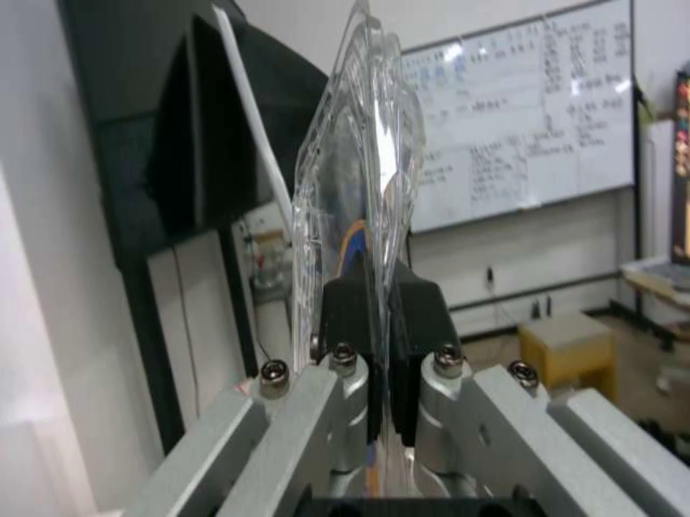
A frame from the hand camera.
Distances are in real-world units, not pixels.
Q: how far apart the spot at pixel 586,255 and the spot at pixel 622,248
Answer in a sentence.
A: As the crow flies, the spot at pixel 586,255 to the spot at pixel 622,248 is 0.9 feet.
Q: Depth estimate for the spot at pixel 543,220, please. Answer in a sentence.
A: Looking through the camera, the spot at pixel 543,220 is about 8.8 feet away.
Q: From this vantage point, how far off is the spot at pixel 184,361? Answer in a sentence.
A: The spot at pixel 184,361 has a depth from the camera of 3.0 feet.
